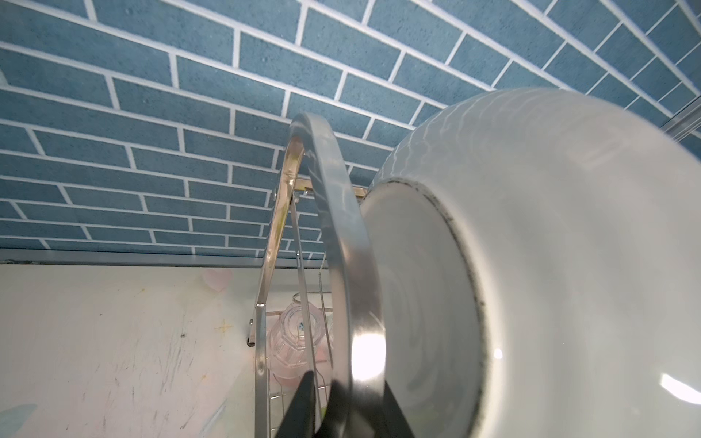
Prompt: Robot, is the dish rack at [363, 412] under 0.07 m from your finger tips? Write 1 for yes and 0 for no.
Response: 1

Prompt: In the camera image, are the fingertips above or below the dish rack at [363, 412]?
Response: above

